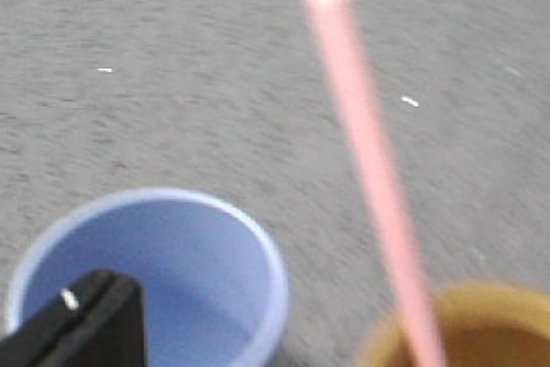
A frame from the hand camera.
1. To move the view from the pale pink chopstick near 328,2 over to the blue cup near 206,263, should the frame pan right or left?
Left
2. Suppose an object were set at the exact midpoint of the pale pink chopstick near 328,2 and the blue cup near 206,263. Would it show up right of the pale pink chopstick near 328,2 in the image?
No
